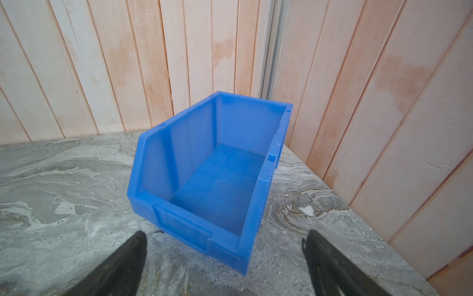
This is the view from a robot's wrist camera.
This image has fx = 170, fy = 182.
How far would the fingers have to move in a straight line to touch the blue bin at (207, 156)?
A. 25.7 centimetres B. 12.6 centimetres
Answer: A
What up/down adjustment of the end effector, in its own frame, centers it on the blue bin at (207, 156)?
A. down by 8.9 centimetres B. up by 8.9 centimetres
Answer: A
